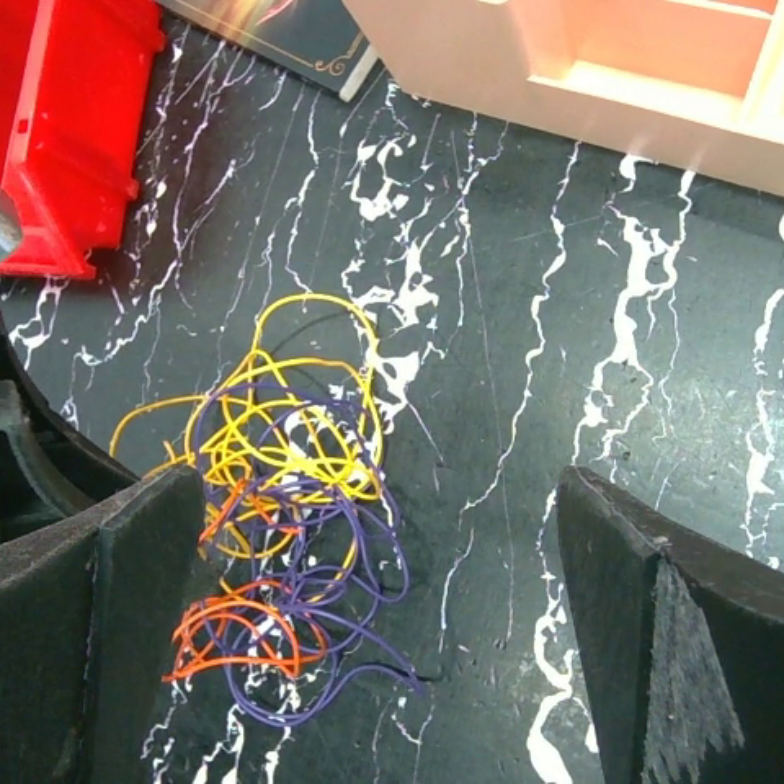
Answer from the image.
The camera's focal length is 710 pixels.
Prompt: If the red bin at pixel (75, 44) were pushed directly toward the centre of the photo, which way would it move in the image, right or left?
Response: right

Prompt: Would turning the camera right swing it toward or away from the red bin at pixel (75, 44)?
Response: away from

